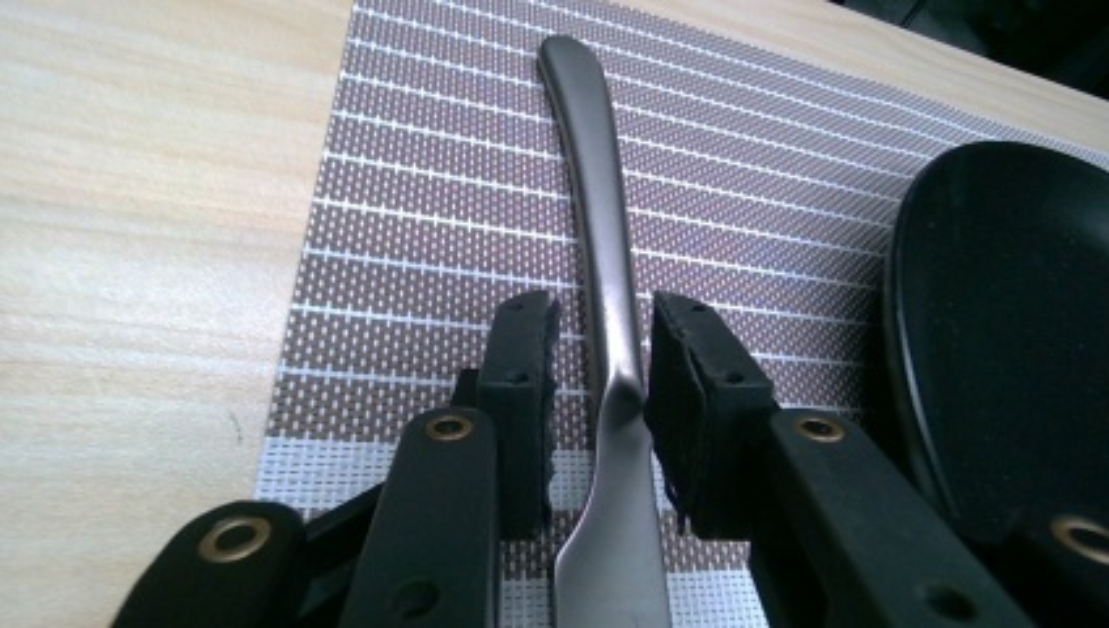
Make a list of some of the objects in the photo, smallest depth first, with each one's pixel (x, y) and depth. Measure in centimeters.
- silver metal butter knife: [608, 571]; 9.9 cm
- woven striped placemat: [765, 189]; 17.0 cm
- black plate: [997, 276]; 17.0 cm

